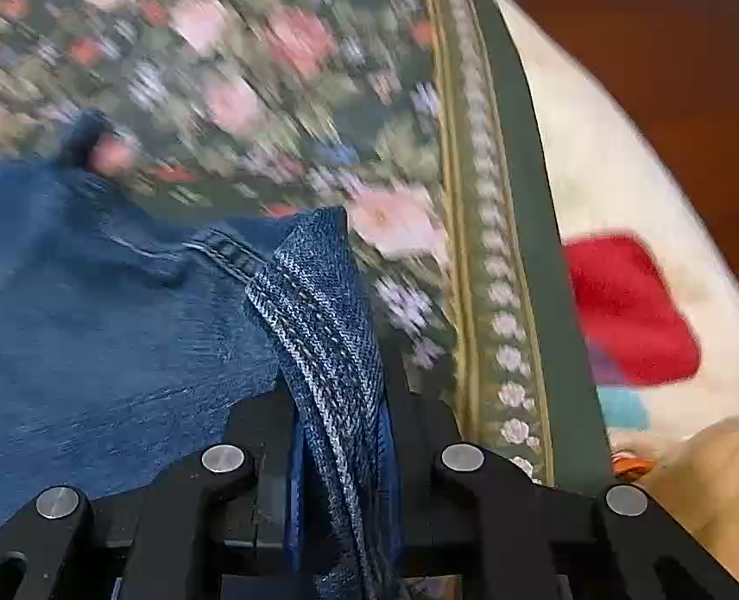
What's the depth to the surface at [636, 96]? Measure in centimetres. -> 93.0
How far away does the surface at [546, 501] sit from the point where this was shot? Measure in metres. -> 0.074
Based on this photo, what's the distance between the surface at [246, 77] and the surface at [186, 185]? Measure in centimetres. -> 8.8
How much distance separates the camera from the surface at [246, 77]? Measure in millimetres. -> 308
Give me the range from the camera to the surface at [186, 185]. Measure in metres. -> 0.275
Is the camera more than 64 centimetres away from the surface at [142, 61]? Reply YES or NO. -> NO
